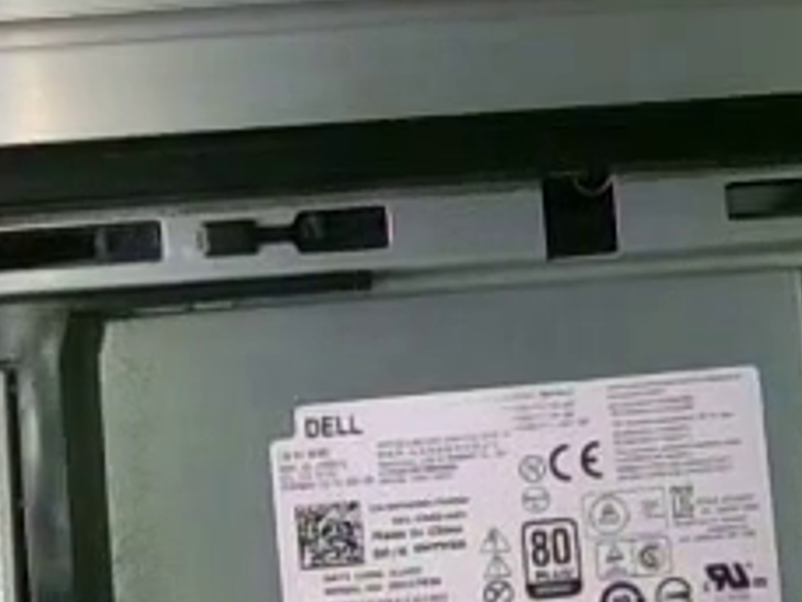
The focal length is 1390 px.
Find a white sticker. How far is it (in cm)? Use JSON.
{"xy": [443, 530], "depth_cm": 21.6}
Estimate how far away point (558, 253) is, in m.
0.209
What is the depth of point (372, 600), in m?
0.215
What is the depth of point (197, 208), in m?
0.206
